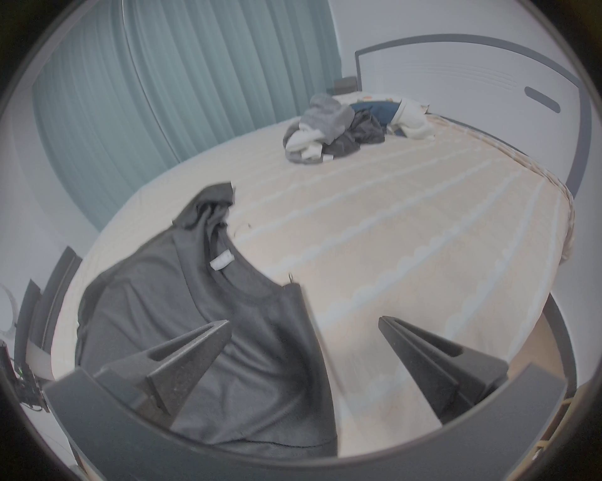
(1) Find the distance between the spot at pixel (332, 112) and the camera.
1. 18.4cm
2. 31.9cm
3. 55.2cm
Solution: 2
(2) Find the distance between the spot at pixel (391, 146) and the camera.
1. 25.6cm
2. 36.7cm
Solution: 2
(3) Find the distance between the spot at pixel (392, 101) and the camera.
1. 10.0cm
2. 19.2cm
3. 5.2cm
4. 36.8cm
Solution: 4
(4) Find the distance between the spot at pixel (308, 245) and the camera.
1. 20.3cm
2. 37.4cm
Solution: 1
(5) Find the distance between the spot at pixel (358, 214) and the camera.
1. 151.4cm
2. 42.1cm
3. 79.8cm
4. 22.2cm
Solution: 4
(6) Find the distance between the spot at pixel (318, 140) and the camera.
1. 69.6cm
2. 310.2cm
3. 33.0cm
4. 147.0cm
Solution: 3
